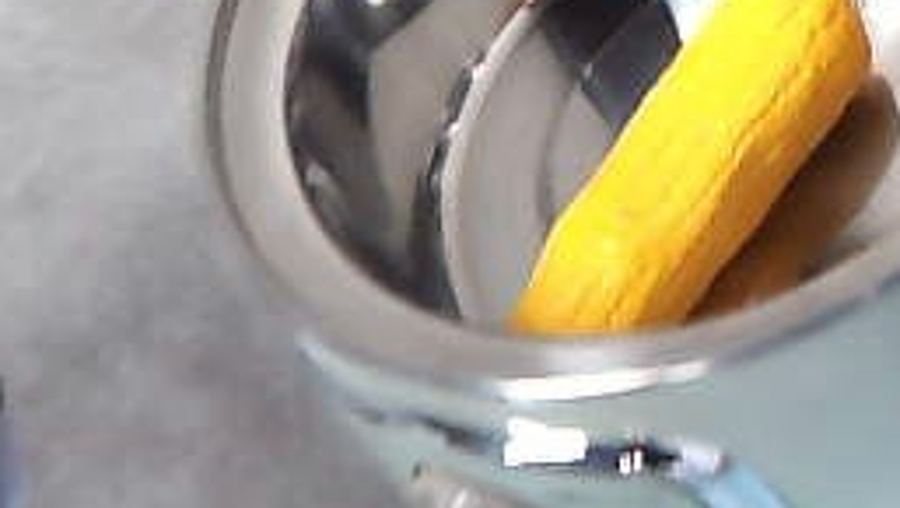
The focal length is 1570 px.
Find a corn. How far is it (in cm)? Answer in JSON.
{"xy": [702, 148], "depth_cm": 38.1}
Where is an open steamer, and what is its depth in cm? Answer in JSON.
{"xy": [828, 401], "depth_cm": 30.3}
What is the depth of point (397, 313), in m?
0.34
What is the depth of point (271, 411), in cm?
49.9
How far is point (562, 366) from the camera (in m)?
0.30
